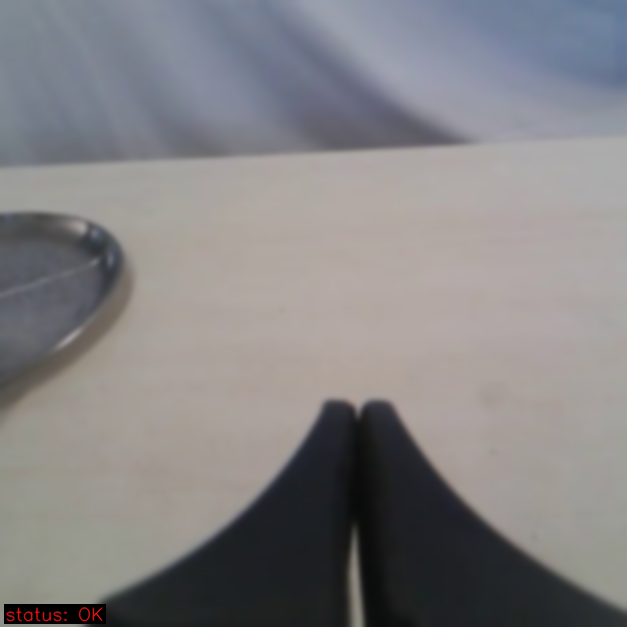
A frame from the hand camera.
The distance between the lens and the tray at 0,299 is 17.8 inches.
